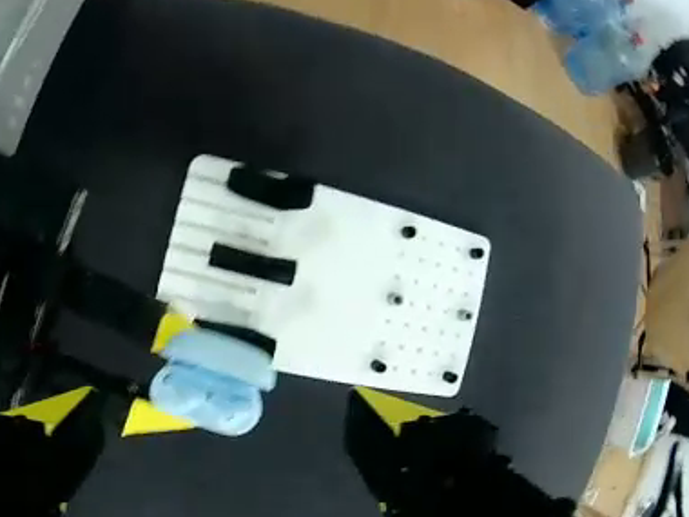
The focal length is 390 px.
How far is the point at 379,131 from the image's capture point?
35.4 cm

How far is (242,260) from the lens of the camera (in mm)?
284

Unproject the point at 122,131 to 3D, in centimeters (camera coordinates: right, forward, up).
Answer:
(-19.0, 28.5, 11.6)

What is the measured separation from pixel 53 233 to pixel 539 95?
1797 mm

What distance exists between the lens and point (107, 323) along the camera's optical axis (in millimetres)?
146

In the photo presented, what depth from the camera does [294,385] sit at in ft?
1.04

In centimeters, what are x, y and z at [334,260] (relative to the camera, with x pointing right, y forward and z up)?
(-0.8, 32.7, -0.2)

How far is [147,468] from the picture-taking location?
0.28 m

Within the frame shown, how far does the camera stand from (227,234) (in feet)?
0.99

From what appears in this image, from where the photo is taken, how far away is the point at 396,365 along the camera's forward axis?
0.34 m

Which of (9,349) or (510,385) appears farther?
(510,385)

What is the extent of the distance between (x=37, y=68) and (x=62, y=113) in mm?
55

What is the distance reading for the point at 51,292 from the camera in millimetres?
132

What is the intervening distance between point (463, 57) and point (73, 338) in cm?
154.5

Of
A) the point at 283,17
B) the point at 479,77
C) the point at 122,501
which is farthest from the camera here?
the point at 479,77

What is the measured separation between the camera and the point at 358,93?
35.0 centimetres

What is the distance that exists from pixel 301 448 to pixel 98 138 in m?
0.34

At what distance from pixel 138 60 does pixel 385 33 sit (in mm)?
1186

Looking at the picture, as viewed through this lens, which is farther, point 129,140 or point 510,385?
point 510,385

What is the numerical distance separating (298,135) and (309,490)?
331 mm

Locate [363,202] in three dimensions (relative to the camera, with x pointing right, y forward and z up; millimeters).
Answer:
(18, 338, 49)

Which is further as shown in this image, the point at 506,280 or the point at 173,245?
the point at 506,280

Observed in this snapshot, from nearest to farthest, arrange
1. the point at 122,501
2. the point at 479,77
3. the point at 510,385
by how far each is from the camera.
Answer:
the point at 122,501, the point at 510,385, the point at 479,77
